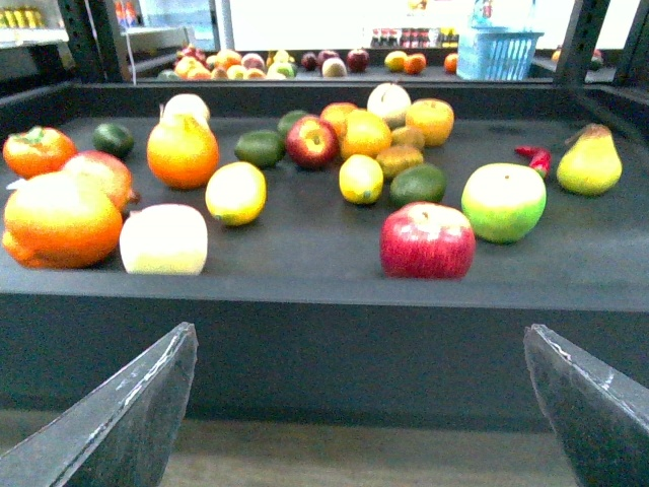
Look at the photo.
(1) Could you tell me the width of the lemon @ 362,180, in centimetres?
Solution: My estimate is 5.8 centimetres.
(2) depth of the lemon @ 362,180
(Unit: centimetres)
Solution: 51.2 centimetres, roughly.
